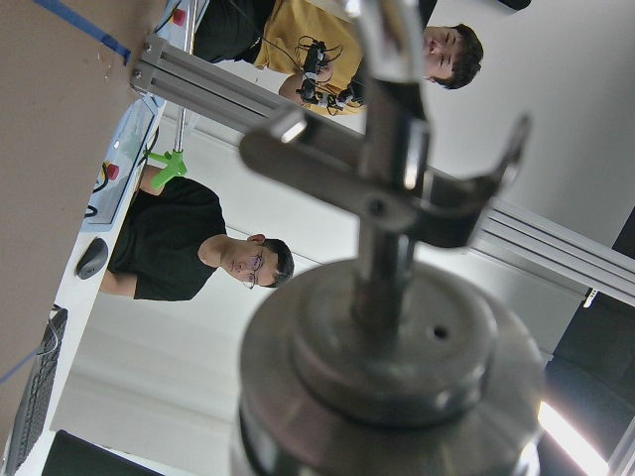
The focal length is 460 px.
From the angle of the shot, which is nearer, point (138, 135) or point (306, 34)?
point (138, 135)

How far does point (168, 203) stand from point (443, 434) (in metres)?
1.625

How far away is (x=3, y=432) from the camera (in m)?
0.611

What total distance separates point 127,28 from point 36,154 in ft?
0.579

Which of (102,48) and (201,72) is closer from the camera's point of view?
(102,48)

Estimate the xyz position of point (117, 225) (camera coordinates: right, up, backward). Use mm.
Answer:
(-531, 29, -1211)

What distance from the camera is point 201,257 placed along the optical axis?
1.714 meters

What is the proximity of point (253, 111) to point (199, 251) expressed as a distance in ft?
3.993

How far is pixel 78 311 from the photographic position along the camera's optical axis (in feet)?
3.879

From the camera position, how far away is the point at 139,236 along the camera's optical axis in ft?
5.238

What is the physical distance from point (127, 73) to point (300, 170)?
1.591 feet

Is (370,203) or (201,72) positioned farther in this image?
(201,72)

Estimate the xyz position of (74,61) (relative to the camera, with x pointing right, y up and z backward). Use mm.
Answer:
(-215, 154, -403)

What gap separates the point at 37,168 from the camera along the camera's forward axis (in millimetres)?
412

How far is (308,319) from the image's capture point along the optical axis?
0.453ft

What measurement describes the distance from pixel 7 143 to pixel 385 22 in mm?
354

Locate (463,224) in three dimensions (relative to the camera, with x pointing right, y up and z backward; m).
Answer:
(0.040, 0.003, -0.125)

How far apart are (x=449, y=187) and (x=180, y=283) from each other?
1.687 m

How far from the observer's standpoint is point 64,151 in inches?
18.05

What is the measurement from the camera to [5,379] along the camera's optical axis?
542 mm

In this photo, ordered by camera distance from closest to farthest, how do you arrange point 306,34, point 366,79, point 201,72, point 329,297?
point 366,79, point 329,297, point 201,72, point 306,34

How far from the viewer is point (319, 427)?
0.120m

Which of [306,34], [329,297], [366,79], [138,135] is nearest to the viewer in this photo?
[366,79]
